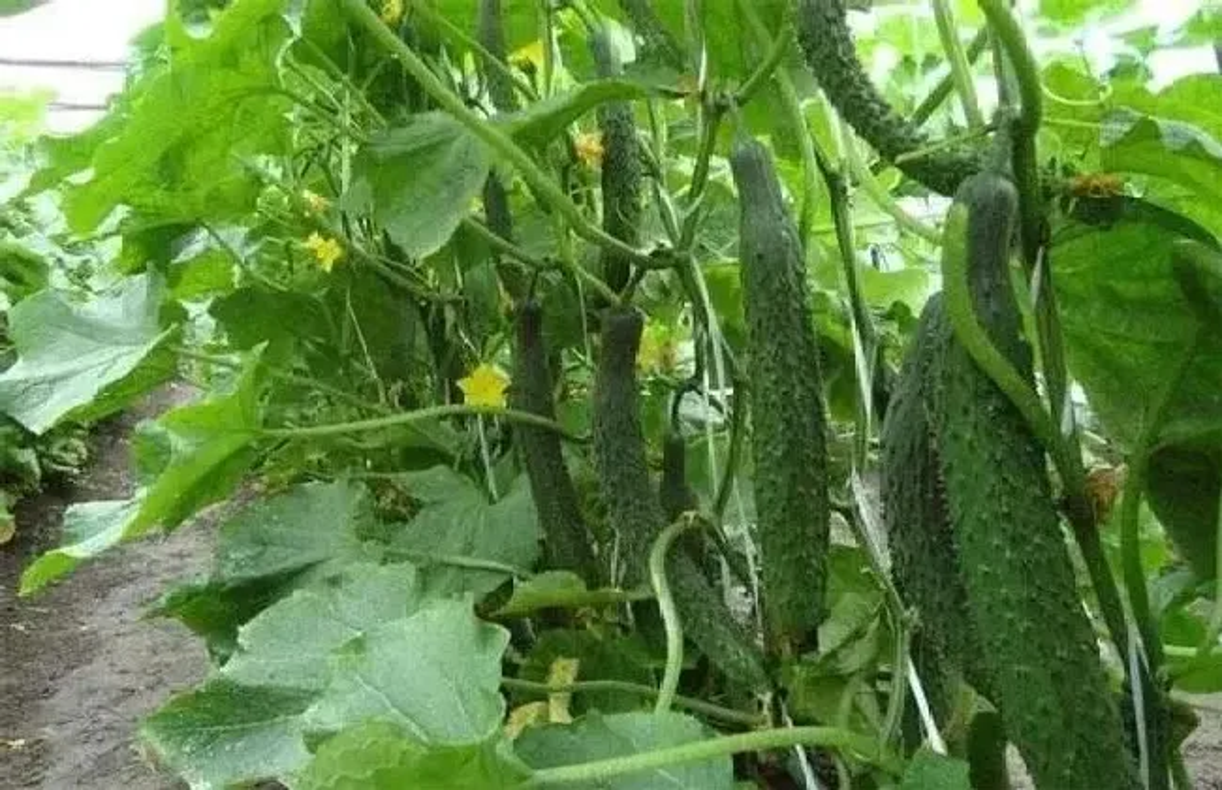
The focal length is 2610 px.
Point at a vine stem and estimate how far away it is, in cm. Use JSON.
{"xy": [420, 418], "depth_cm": 150.1}
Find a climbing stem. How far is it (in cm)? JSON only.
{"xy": [717, 749], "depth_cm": 103.9}
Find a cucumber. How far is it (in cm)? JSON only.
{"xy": [783, 405], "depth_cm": 117.2}
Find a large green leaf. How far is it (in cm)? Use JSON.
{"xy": [173, 484], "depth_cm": 147.0}
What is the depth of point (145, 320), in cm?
170.1
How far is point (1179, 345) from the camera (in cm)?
123.8
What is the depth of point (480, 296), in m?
1.732
